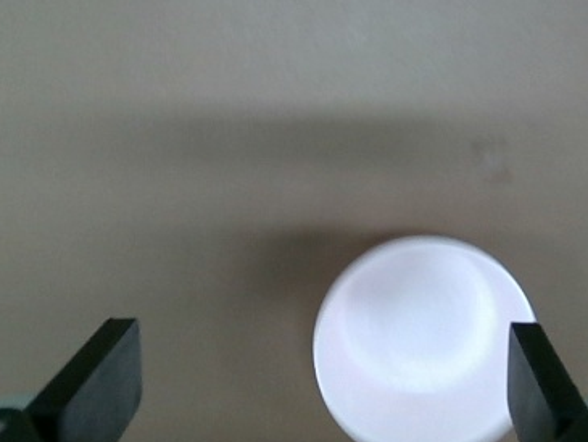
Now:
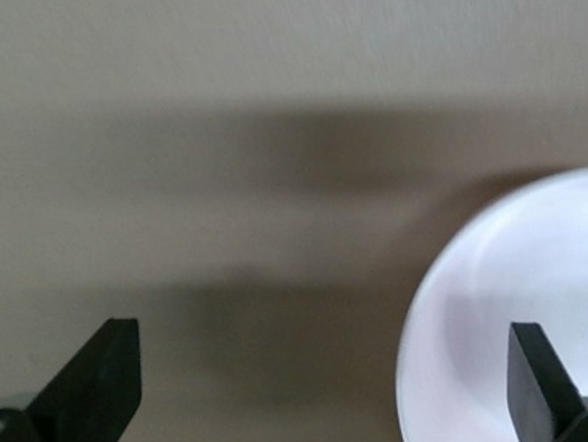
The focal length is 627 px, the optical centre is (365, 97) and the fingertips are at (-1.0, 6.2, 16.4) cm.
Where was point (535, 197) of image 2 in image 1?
[400, 249]
